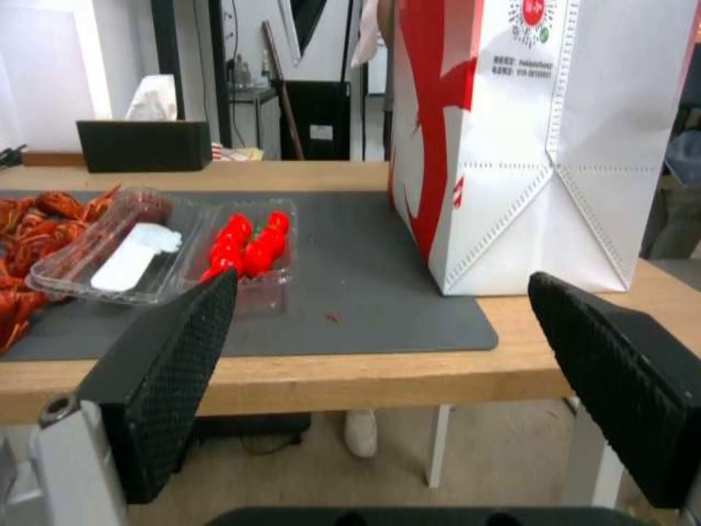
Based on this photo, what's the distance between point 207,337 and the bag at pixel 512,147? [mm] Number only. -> 292
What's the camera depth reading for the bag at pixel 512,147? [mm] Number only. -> 310
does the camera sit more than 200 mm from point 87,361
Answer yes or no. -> yes
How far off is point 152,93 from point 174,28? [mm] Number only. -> 251
